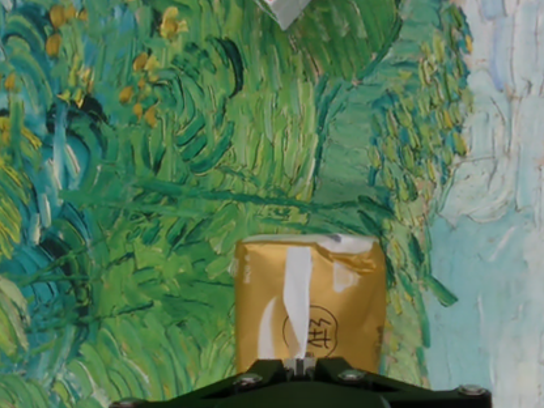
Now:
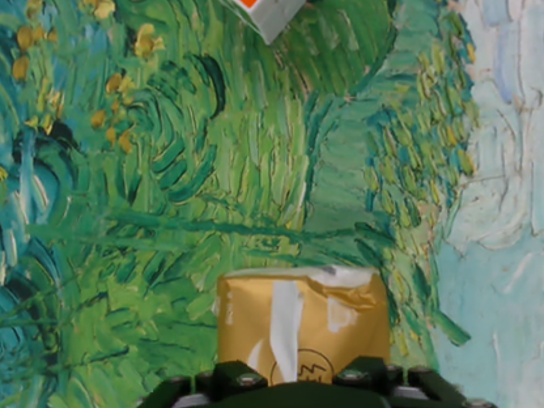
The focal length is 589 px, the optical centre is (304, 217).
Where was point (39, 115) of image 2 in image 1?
[71, 90]
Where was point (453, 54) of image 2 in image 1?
[452, 44]
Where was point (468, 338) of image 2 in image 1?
[456, 299]
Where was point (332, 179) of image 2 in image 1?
[339, 156]
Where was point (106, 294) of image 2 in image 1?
[133, 255]
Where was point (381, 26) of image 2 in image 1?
[387, 17]
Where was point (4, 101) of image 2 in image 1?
[38, 75]
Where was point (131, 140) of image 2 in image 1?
[156, 115]
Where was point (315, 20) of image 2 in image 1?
[328, 8]
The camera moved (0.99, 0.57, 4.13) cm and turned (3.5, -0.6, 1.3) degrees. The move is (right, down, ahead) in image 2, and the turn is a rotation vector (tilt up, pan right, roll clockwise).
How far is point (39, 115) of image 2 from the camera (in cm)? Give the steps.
Match in image 1: (71, 90)
Lens distortion: small
Without the rotation = (71, 90) rotated by (-3.5, 0.6, -1.3) degrees = (78, 133)
Shift in x = 78 - 39 = 39 px
Pixels from centre = 78 - 304 = -226 px
Depth = (focal length * move right - pixels from centre * move ahead) / shift = (589 * 0.99 - (-226) * 4.13) / 39 = (583.11 - (-933.38)) / 39 = 1516.49 / 39 = 38.9 cm
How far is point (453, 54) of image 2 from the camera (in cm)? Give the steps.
Match in image 1: (452, 44)
Lens distortion: small
Without the rotation = (452, 44) rotated by (-3.5, 0.6, -1.3) degrees = (453, 79)
Shift in y = 79 - 54 = 25 px
Pixels from centre = 79 - 217 = -138 px
Depth = (focal length * move down - pixels from centre * move ahead) / shift = (589 * 0.57 - (-138) * 4.13) / 25 = (335.73 - (-569.94)) / 25 = 905.67 / 25 = 36.2 cm
